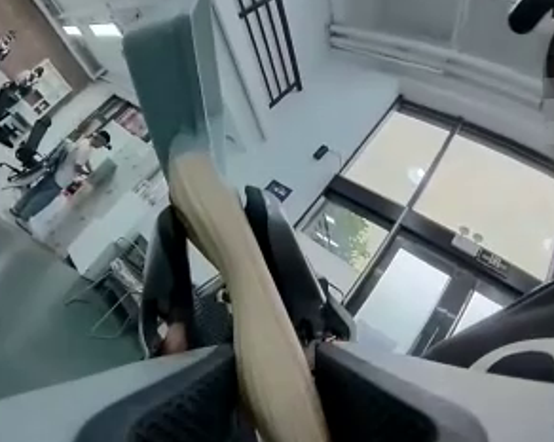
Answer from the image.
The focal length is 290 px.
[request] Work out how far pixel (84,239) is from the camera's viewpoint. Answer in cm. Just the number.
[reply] 276
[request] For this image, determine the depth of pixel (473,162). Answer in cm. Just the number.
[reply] 301
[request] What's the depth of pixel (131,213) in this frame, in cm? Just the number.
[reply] 282
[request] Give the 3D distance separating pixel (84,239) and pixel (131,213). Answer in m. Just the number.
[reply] 0.63
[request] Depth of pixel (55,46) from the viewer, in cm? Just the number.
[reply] 490
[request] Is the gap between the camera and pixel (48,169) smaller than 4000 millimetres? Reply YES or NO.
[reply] YES
